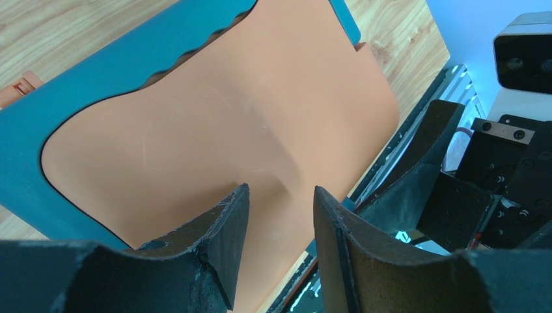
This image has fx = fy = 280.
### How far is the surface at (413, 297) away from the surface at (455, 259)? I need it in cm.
1.4 centimetres.

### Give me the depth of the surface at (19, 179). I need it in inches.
4.1 inches.

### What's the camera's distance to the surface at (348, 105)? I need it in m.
0.188 metres.

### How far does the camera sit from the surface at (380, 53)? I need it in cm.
42.5 centimetres.

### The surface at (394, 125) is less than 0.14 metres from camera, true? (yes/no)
No.

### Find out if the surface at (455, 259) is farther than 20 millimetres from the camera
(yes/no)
Yes.

